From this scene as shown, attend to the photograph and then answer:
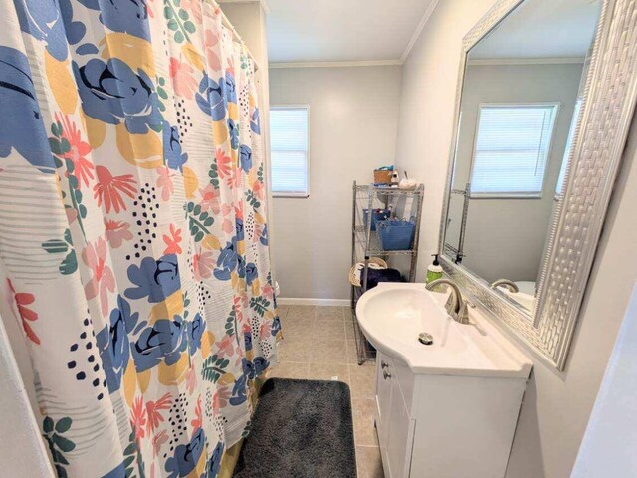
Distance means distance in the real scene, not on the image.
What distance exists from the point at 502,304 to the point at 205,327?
1.02m

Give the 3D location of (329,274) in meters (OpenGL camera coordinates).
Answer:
(0.13, -0.39, -2.82)

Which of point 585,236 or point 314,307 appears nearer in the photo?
point 585,236

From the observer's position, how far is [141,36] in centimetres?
58

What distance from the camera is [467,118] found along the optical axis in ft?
3.70

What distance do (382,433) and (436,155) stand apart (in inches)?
59.2

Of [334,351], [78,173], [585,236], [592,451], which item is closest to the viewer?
[592,451]

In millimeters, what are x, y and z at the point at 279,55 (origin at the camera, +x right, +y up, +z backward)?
(-347, 1623, -2248)

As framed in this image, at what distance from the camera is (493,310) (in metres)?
0.91

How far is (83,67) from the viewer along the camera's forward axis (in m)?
0.53

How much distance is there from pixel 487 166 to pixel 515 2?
52cm

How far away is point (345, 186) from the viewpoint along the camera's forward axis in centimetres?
260

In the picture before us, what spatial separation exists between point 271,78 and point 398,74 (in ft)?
3.95

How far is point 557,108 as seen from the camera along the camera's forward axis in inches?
27.0

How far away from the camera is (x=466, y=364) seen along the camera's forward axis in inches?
29.9

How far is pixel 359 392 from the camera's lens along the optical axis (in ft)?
5.77

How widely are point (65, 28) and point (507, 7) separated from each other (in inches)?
49.8

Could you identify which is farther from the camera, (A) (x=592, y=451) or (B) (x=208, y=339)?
(B) (x=208, y=339)

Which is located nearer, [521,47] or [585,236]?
[585,236]

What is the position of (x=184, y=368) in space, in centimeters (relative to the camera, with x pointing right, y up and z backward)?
(-38, -37, -72)

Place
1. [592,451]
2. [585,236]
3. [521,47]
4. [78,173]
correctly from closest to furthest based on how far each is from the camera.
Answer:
[592,451] → [78,173] → [585,236] → [521,47]

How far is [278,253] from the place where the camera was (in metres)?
2.83

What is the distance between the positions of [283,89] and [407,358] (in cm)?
256
